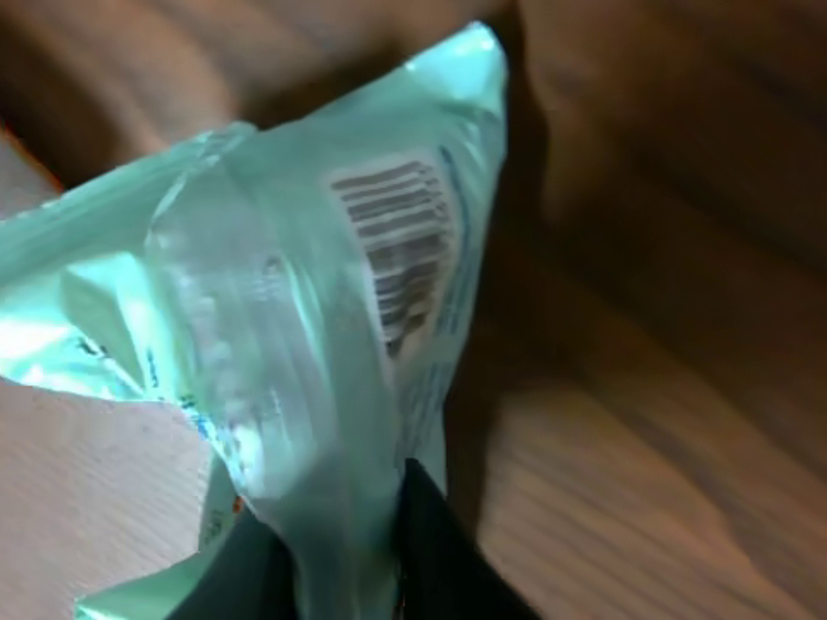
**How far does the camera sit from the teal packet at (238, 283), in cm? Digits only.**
6.4

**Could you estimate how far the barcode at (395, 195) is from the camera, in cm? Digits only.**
7.0

